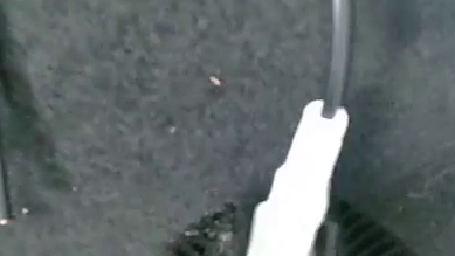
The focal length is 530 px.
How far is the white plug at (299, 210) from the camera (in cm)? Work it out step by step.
Real span ~ 1.4 cm
Endpoints: (262, 202), (324, 216)
Span in pixels = sqrt((324 - 262)**2 + (216 - 202)**2) = 64 px
Distance from the camera = focal length * real span / span in pixels = 530 * 1.4 / 64 = 11.6 cm
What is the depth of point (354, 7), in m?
0.104
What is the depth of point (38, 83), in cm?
11.2
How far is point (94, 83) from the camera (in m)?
0.112
